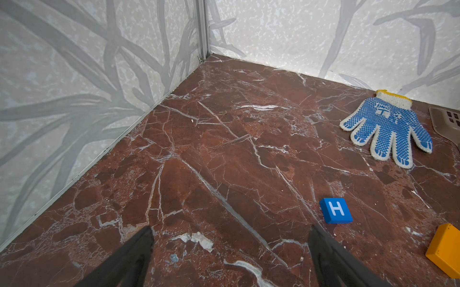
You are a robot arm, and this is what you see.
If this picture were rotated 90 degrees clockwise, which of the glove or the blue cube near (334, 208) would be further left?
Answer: The blue cube
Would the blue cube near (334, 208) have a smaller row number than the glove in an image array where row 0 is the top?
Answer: No
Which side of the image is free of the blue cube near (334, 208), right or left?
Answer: Left
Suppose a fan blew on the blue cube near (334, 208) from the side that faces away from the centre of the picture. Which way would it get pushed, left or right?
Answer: Left
